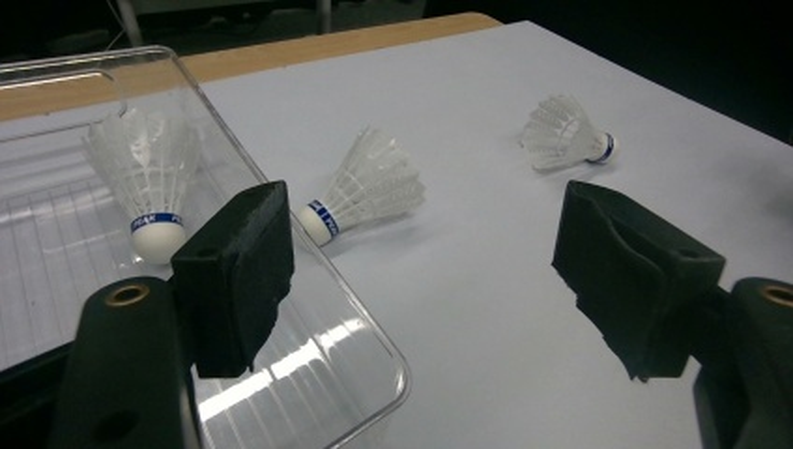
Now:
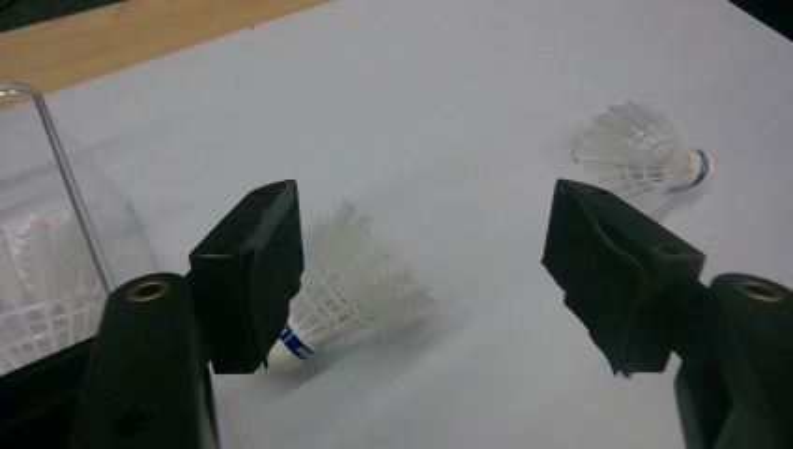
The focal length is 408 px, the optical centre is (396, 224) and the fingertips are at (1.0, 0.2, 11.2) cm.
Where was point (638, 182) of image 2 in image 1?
[568, 159]
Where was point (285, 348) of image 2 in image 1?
[320, 219]
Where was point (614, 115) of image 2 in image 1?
[543, 109]
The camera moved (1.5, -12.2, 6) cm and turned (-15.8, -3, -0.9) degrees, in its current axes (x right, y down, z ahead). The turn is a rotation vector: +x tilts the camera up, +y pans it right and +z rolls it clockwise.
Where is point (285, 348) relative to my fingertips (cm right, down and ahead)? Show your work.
Match in image 1: (320, 219)
Lens distortion: small
Without the rotation = (320, 219) rotated by (15.8, 3, 0.9) degrees = (340, 103)
Parallax in y = 103 - 348 = -245 px
Pixels from centre = 103 - 224 = -121 px
Depth = (focal length * move down - pixels from centre * move ahead) / parallax = (408 * (-12.2) - (-121) * 6) / (-245) = (-4977.6 - (-726)) / (-245) = -4251.6 / (-245) = 17.4 cm
Right of the camera = (x - centre x) * depth / focal length = (285 - 396) * 17.4 / 408 = -4.7 cm
Down from the camera = (y - centre y) * depth / focal length = (348 - 224) * 17.4 / 408 = 5.3 cm
From the fingertips = (right, down, depth) - fingertips = (-4.7, 5.3, 17.4) - (1.0, 0.2, 11.2) = (-5.7, 5.1, 6.2) cm
Would closing now pinch that exact spot? no
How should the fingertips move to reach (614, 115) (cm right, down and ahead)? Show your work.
Match in image 1: (543, 109)
Lens distortion: small
Without the rotation = (543, 109) rotated by (15.8, 3, 0.9) degrees = (592, -28)
Parallax in y = -28 - 115 = -143 px
Pixels from centre = -28 - 224 = -252 px
Depth = (focal length * move down - pixels from centre * move ahead) / parallax = (408 * (-12.2) - (-252) * 6) / (-143) = (-4977.6 - (-1512)) / (-143) = -3465.6 / (-143) = 24.2 cm
Right of the camera ~ 13.0 cm
Down from the camera ~ -6.6 cm
From the fingertips = (right, down, depth) - fingertips = (13.0, -6.6, 24.2) - (1.0, 0.2, 11.2) = (12.0, -6.8, 13.0) cm
Would closing now pinch that exact spot? no
